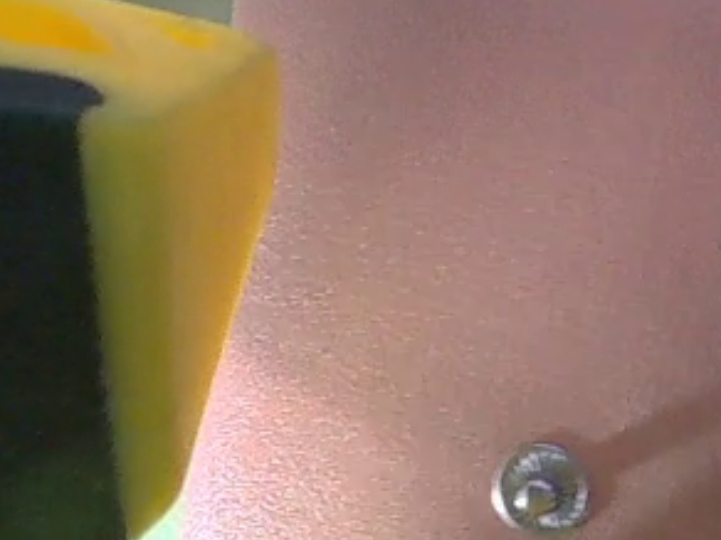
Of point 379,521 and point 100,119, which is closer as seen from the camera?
point 100,119

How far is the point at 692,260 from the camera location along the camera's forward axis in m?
0.084

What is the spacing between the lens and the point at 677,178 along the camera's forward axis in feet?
0.278

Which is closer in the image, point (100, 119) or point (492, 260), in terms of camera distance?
point (100, 119)

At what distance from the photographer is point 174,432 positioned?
0.220 ft

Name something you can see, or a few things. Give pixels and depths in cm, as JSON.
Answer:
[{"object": "card holder", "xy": [588, 235], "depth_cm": 8.8}]

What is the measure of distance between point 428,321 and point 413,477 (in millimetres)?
16

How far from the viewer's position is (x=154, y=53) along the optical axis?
0.066 meters

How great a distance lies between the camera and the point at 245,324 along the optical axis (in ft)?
0.351

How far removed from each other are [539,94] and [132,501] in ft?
0.170

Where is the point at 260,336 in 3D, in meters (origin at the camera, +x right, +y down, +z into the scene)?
(-0.011, 0.007, 0.106)

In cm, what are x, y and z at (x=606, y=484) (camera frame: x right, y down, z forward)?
(2.3, 2.0, 8.8)

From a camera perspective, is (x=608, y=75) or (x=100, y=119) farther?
(x=608, y=75)

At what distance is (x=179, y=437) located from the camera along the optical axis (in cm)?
6.8

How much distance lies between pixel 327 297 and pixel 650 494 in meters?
0.038

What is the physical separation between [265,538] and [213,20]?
2.72 inches

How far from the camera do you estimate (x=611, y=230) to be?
88mm

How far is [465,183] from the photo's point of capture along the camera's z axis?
0.094 meters
